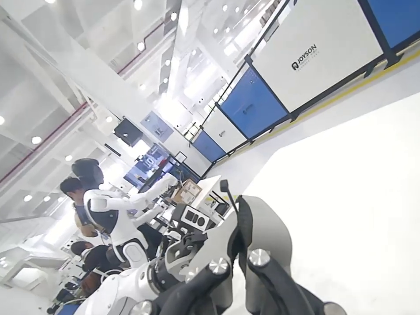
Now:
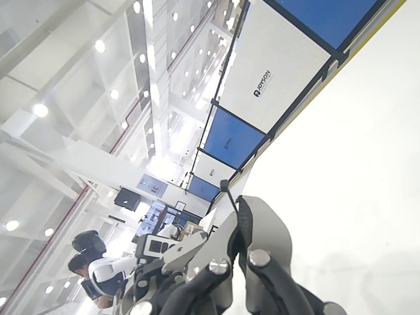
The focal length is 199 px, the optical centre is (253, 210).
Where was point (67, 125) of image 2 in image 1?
[75, 24]
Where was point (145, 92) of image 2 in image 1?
[173, 15]
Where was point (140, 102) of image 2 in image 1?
[164, 24]
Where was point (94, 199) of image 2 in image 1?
[90, 119]
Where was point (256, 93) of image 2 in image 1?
[294, 66]
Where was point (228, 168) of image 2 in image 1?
[239, 134]
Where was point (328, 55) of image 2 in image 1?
[380, 52]
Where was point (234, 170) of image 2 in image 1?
[244, 139]
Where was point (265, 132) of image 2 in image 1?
[289, 111]
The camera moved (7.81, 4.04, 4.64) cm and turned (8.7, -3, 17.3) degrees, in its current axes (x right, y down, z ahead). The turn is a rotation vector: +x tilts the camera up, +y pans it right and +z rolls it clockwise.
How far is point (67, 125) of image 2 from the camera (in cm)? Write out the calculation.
Same point in image 1: (75, 24)
Lens distortion: small
With the camera's turn undone = (75, 24) rotated by (-8.7, 3, -17.3) degrees = (72, 129)
Disparity in x = 72 - 67 = 5 px, too small to triangulate
Depth by eye ~ 336.2 cm
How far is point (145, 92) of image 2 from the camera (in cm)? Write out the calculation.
Same point in image 1: (173, 15)
Lens distortion: small
With the camera's turn undone = (173, 15) rotated by (-8.7, 3, -17.3) degrees = (150, 96)
Disparity in x = 150 - 145 = 5 px, too small to triangulate
Depth by eye ~ 449.1 cm
